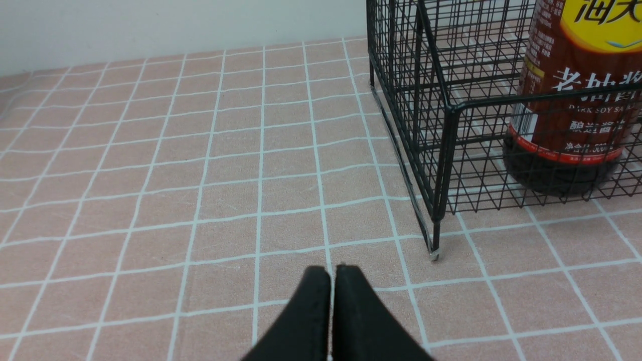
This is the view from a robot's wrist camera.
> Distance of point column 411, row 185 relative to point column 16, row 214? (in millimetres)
315
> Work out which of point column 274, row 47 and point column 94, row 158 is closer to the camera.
point column 94, row 158
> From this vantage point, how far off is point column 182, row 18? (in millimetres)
541
